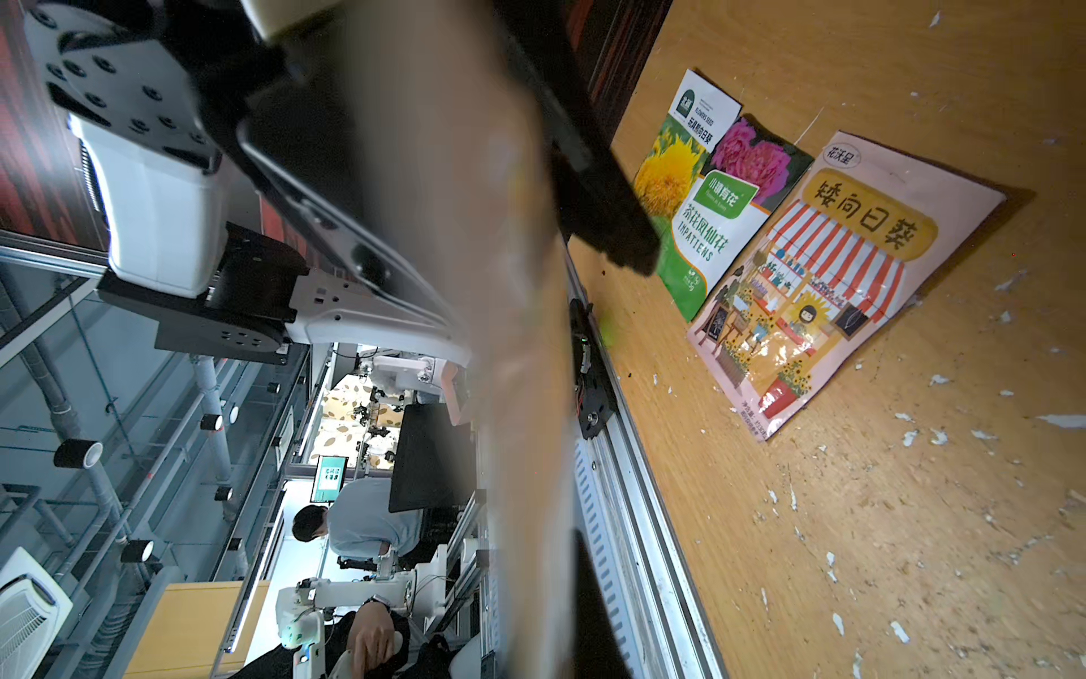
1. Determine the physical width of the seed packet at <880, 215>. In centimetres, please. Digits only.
10.2
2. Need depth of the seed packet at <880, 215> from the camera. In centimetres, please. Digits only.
22.1
